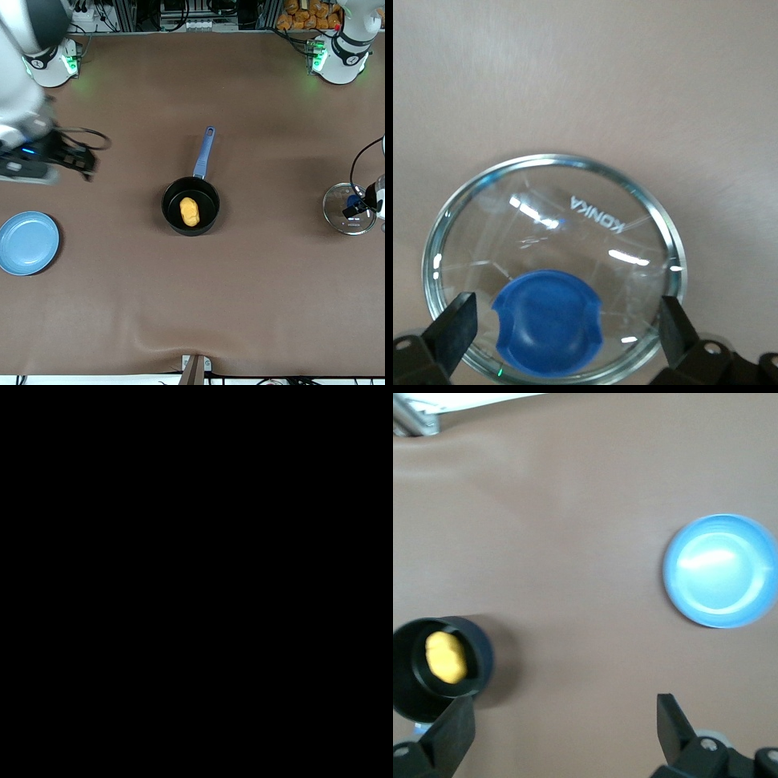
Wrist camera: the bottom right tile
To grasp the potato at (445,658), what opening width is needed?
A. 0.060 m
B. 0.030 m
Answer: A. 0.060 m
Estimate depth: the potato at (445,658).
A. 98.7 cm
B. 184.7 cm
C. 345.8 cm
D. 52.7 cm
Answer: D. 52.7 cm
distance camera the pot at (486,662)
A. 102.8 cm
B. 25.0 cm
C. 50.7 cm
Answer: C. 50.7 cm
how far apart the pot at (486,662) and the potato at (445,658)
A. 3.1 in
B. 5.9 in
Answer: A. 3.1 in
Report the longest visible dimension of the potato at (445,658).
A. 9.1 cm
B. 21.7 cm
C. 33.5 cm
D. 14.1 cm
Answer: A. 9.1 cm
